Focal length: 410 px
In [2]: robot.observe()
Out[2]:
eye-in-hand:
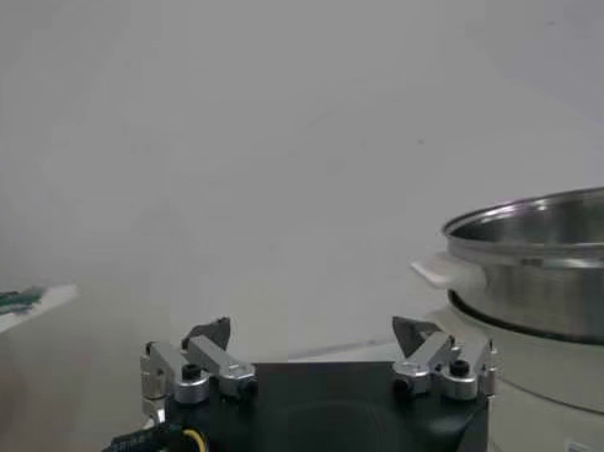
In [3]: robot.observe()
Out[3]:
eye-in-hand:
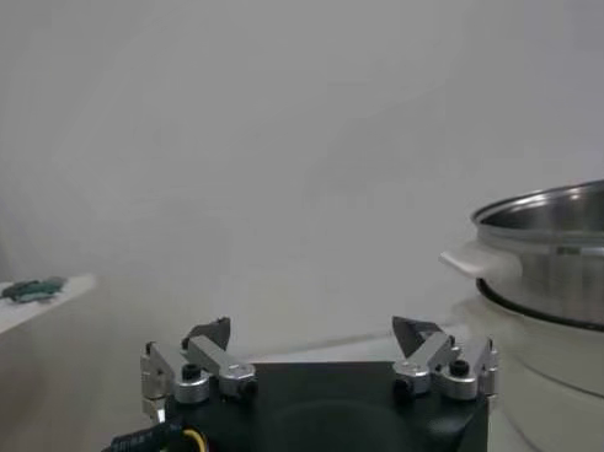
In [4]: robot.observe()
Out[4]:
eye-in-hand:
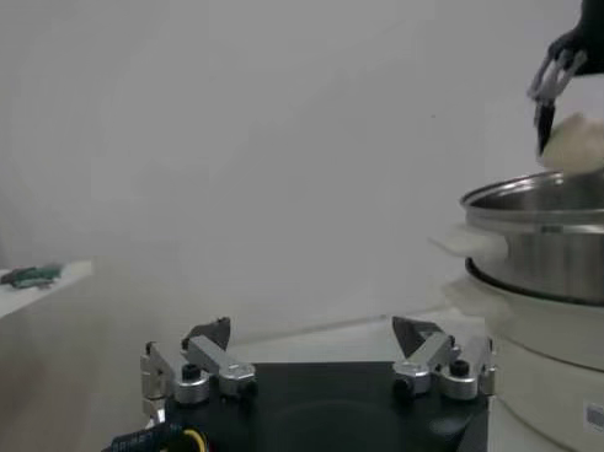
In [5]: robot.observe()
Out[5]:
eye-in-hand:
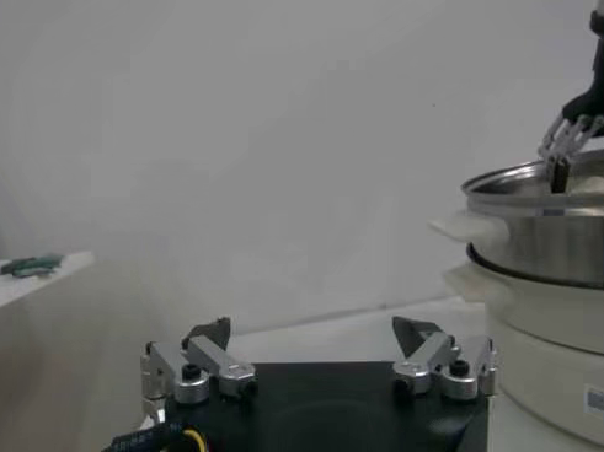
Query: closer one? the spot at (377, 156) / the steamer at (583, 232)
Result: the steamer at (583, 232)
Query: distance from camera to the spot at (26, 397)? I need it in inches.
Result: about 29.3 inches
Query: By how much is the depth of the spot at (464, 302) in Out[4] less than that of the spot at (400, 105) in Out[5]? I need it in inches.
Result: 10.3 inches
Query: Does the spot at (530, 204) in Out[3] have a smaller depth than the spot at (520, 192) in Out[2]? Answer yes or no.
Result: yes
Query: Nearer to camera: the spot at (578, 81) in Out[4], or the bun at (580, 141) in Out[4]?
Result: the bun at (580, 141) in Out[4]
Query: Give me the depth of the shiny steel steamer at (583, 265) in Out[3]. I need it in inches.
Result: about 11.5 inches
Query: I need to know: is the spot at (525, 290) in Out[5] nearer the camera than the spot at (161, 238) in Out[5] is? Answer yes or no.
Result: yes
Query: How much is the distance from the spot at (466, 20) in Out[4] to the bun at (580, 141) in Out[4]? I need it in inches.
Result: about 12.6 inches
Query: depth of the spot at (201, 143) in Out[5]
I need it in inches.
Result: about 26.2 inches
